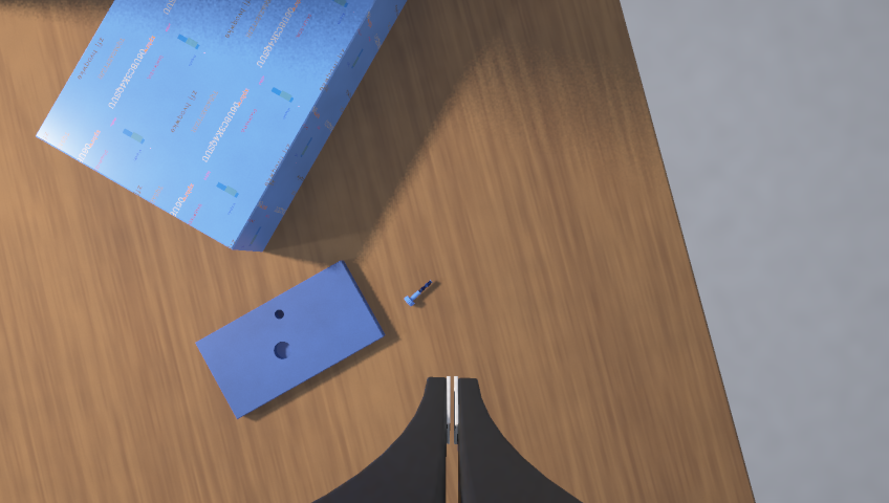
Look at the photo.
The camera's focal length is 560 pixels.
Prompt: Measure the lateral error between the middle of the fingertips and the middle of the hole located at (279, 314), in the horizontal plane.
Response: 114 millimetres

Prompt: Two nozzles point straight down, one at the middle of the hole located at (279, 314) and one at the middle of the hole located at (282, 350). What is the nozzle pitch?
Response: 24 millimetres

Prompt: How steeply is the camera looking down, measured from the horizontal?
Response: 88 deg

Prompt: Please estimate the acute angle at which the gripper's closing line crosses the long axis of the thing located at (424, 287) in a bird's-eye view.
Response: 44 deg

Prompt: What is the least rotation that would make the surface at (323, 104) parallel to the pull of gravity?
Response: 0 deg

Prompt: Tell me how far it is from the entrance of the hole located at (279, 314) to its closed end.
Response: 7 millimetres

